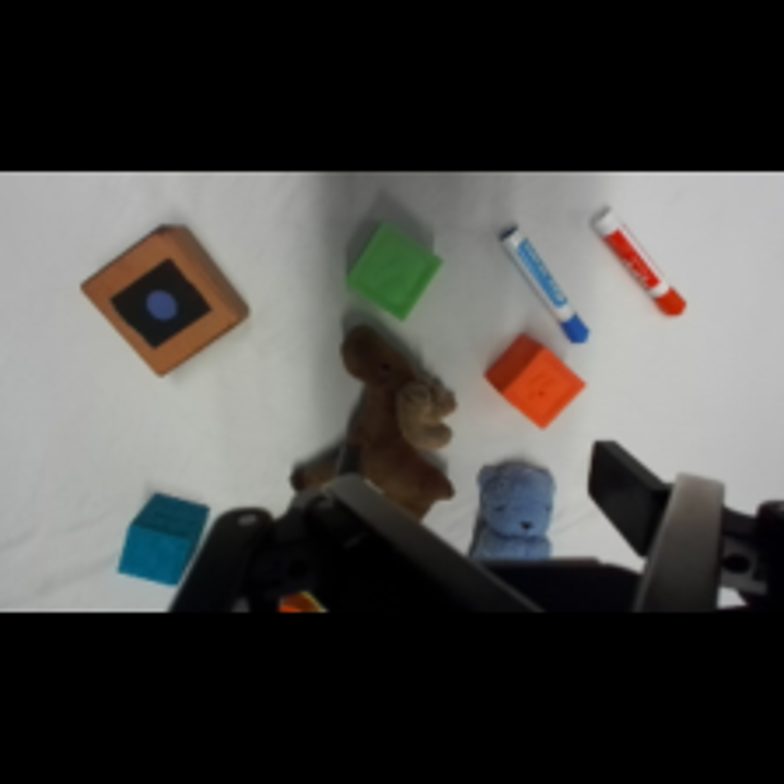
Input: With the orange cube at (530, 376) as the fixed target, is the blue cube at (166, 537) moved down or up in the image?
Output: up
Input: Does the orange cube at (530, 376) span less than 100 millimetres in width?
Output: yes
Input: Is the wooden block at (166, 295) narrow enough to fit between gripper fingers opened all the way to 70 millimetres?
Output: no
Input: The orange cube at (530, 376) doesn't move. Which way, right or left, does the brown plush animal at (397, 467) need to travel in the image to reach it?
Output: right
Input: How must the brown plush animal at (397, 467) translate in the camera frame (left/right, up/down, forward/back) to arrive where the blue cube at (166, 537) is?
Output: 212 millimetres left, 66 millimetres down and 8 millimetres forward
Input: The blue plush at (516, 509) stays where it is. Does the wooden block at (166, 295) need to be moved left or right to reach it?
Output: right
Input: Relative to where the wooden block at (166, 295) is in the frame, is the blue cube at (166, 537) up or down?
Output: down
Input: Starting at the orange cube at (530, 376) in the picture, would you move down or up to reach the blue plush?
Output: down
